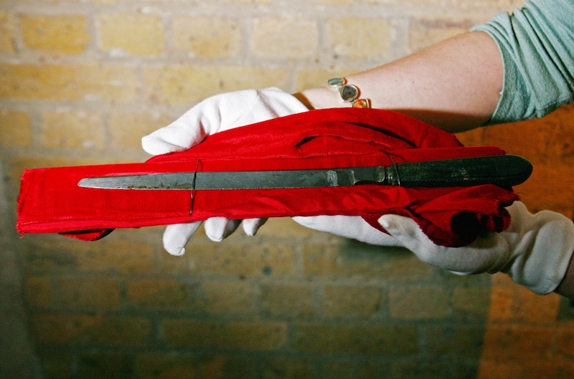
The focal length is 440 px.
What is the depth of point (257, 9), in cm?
45.2
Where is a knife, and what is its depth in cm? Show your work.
Pixel: (332, 177)
Edge pixels: (77, 184), (529, 170)
Size in pixels = sqrt((529 - 77)**2 + (184 - 170)**2) = 452 px
Real size ~ 28.6 cm
Depth = focal length * real size / size in pixels = 440 * 28.6 / 452 = 27.8 cm
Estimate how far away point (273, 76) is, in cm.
46.8
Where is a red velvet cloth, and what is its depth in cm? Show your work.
Pixel: (275, 151)
Edge pixels: (21, 194), (501, 151)
Size in pixels = sqrt((501 - 21)**2 + (194 - 151)**2) = 482 px
Real size ~ 30.6 cm
Depth = focal length * real size / size in pixels = 440 * 30.6 / 482 = 27.9 cm
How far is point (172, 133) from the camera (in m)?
0.313
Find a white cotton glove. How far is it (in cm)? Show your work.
Pixel: (209, 125)
Edge pixels: (166, 248), (247, 89)
Size in pixels = sqrt((247 - 166)**2 + (248 - 89)**2) = 178 px
Real size ~ 13.4 cm
Depth = focal length * real size / size in pixels = 440 * 13.4 / 178 = 33.1 cm
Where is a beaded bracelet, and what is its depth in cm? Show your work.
Pixel: (349, 92)
Edge pixels: (329, 79), (369, 107)
Size in pixels = sqrt((369 - 329)**2 + (107 - 79)**2) = 49 px
Real size ~ 4.1 cm
Depth = focal length * real size / size in pixels = 440 * 4.1 / 49 = 36.8 cm
